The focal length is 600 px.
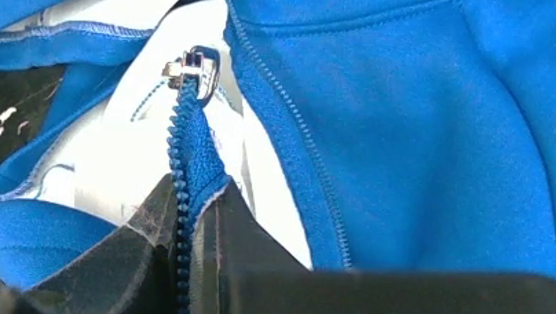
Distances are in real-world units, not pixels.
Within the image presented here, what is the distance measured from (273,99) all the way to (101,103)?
9.9 cm

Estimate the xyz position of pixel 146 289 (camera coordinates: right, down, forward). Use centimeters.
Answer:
(-1.7, 1.7, 7.7)

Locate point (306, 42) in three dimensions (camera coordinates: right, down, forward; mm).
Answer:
(12, -53, 274)

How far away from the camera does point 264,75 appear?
0.849 ft

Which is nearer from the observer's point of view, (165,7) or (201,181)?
(201,181)

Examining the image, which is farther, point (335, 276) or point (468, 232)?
point (468, 232)

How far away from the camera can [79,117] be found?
0.30 m

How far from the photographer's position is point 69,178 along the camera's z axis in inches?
11.82

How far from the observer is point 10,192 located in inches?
11.80

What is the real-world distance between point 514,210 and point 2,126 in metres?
0.28

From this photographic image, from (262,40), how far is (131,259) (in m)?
0.20

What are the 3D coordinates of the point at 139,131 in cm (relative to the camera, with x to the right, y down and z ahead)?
(-6.5, -1.2, 27.2)

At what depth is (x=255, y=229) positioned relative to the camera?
10.3cm

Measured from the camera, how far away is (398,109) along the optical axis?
25.6cm

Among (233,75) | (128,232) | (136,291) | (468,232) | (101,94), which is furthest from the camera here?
(101,94)

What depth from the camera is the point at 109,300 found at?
0.07 meters

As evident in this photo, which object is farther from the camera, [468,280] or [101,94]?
[101,94]

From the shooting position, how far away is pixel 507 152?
0.752 ft

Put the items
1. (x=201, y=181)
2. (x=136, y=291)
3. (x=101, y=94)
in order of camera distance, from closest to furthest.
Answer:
(x=136, y=291)
(x=201, y=181)
(x=101, y=94)

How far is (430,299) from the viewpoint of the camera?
35mm

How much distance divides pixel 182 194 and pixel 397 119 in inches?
6.02

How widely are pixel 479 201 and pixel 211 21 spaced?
0.469 ft

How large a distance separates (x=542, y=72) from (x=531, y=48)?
13 millimetres
